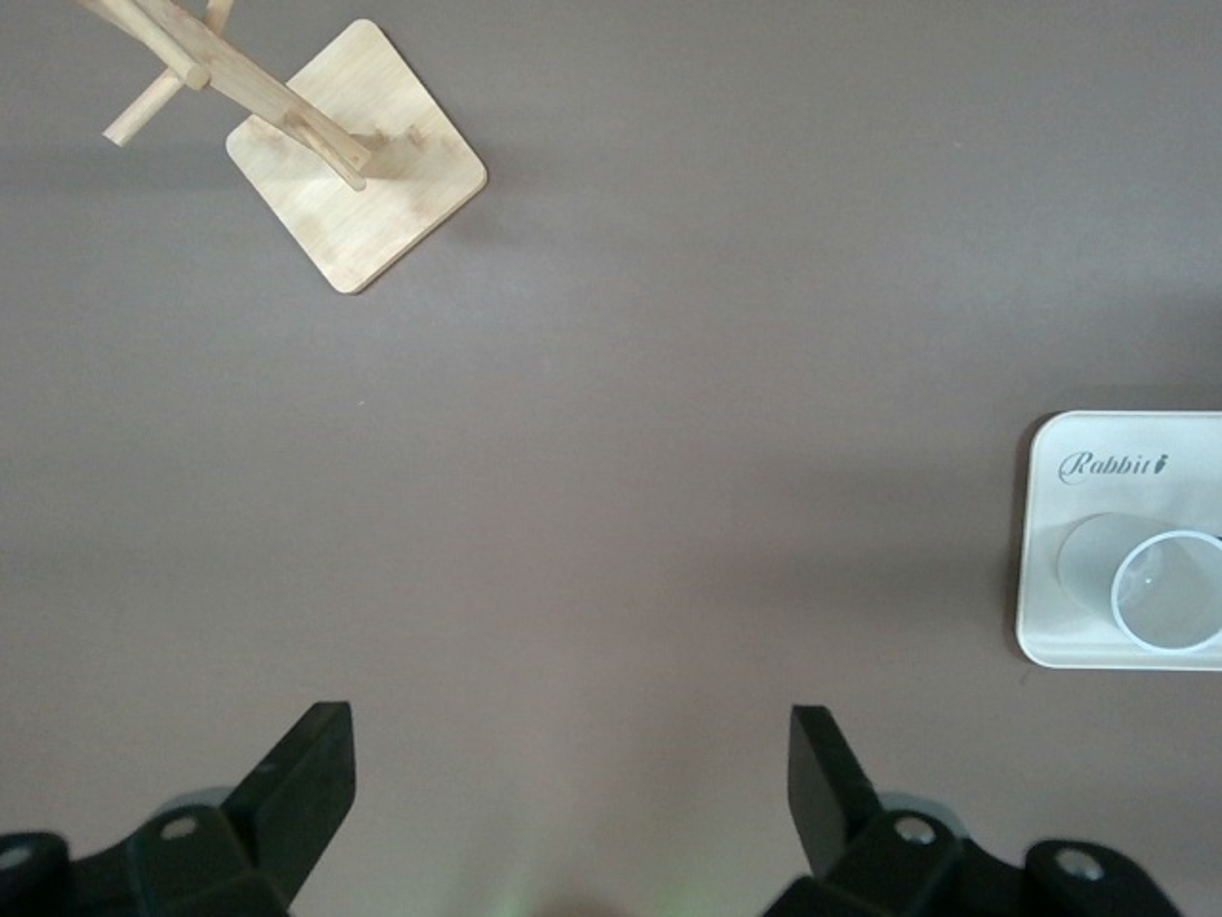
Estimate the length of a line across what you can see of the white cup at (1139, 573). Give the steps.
Real span ≈ 9.7 cm
Opposite edges: (1139, 518), (1139, 644)
Span in pixels = 644 - 518 = 126 px
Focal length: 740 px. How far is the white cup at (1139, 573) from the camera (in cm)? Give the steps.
Distance from the camera = focal length · real span / span in pixels = 740 · 9.7 / 126 = 57.0 cm
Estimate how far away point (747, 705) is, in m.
0.660
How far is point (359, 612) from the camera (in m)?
0.664
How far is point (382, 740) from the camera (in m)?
0.679
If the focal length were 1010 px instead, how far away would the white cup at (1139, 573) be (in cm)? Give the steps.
Distance from the camera = focal length · real span / span in pixels = 1010 · 9.7 / 126 = 77.8 cm
